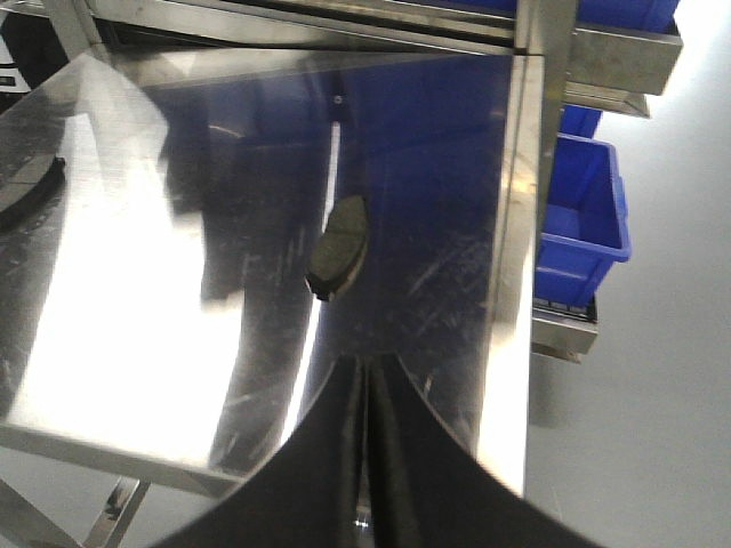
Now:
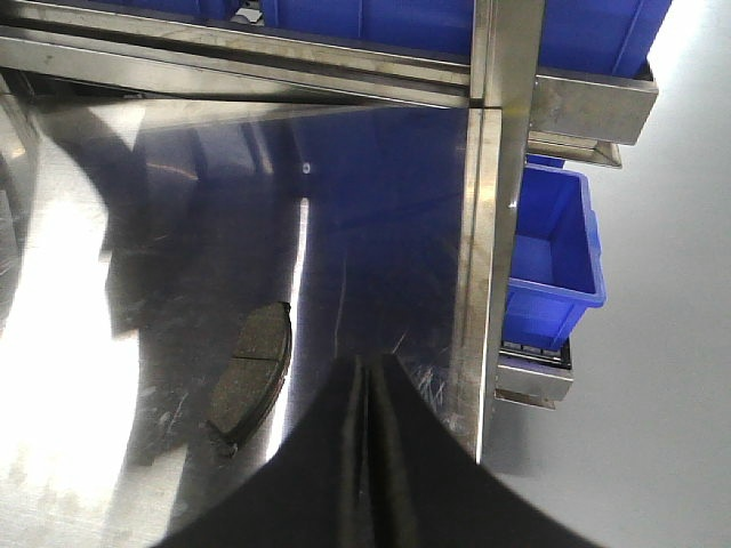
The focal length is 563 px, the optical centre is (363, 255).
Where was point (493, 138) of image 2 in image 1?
[536, 78]
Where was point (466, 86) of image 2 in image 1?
[511, 38]
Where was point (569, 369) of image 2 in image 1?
[594, 323]
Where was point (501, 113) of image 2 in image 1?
[543, 59]
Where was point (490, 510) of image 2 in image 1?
on the gripper
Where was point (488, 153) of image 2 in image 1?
[530, 90]
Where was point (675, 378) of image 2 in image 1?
[695, 341]
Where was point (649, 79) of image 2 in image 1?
[676, 34]
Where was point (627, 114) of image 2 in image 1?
[656, 64]
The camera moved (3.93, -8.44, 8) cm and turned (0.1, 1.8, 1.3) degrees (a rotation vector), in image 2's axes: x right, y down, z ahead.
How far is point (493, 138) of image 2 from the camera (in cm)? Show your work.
Same point in image 1: (536, 78)
Lens distortion: small
With the camera's turn undone = (536, 78) rotated by (-0.1, -1.8, -1.3) degrees = (513, 77)
Parallax in y = 77 - 138 = -61 px
Pixels from centre = 77 - 255 = -178 px
Depth = (focal length * move down - pixels from centre * move ahead) / parallax = (563 * (-8.44) - (-178) * 8) / (-61) = (-4751.72 - (-1424)) / (-61) = -3327.72 / (-61) = 54.6 cm
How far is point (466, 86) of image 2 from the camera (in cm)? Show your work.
Same point in image 1: (511, 38)
Lens distortion: small
With the camera's turn undone = (511, 38) rotated by (-0.1, -1.8, -1.3) degrees = (487, 38)
Parallax in y = 38 - 86 = -48 px
Pixels from centre = 38 - 255 = -217 px
Depth = (focal length * move down - pixels from centre * move ahead) / parallax = (563 * (-8.44) - (-217) * 8) / (-48) = (-4751.72 - (-1736)) / (-48) = -3015.72 / (-48) = 62.8 cm
